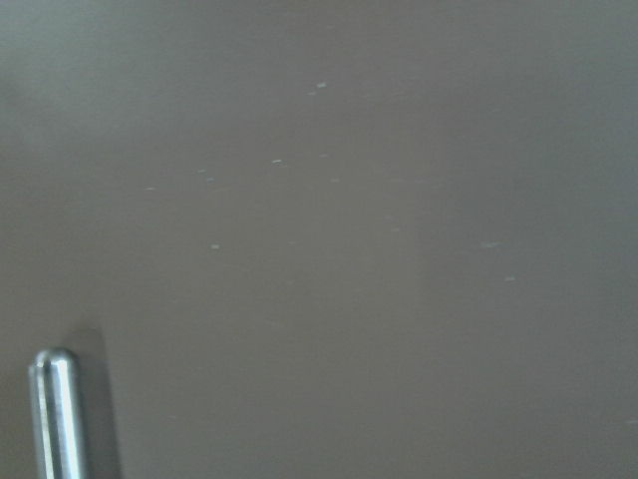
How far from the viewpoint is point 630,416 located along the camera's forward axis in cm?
22.7

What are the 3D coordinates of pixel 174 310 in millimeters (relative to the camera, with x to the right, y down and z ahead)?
(-81, 38, 260)

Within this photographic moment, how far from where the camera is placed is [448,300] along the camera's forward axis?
0.241 m

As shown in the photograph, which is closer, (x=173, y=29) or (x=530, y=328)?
(x=530, y=328)

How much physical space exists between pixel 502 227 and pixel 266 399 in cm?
15.5

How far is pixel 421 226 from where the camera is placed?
0.245 metres

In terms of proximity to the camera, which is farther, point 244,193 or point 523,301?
point 244,193

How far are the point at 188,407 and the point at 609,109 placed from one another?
0.273 meters

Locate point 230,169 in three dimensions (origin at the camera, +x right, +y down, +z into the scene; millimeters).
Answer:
(-50, -41, 261)

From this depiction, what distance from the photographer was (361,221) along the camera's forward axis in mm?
250

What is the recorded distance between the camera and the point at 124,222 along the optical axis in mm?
267

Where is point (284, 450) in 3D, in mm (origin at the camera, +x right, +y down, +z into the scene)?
(-19, 111, 247)

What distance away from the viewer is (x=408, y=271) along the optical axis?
245 millimetres

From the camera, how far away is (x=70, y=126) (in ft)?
0.902

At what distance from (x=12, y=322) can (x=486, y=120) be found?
29.2 cm

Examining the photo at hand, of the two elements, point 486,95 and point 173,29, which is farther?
point 173,29

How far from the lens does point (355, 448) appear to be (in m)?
0.243

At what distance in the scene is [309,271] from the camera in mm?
252

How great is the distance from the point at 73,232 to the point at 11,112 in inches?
3.37

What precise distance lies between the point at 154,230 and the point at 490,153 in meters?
0.190

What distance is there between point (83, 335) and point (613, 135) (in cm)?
30.7
